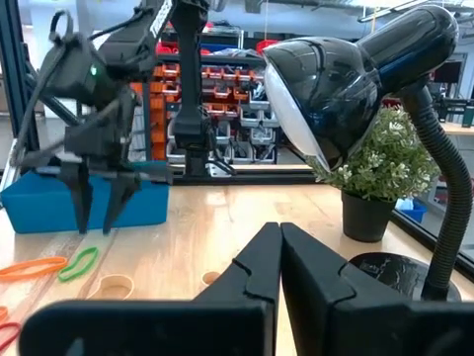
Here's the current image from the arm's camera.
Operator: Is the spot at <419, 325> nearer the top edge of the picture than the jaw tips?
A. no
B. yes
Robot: A.
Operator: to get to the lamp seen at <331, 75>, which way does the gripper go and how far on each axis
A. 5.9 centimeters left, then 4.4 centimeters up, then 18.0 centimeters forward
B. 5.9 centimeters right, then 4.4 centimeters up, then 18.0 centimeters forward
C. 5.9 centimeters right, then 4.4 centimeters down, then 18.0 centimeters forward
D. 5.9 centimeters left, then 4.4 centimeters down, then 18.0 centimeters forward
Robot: B.
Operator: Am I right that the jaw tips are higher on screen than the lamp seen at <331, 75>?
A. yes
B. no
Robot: B.
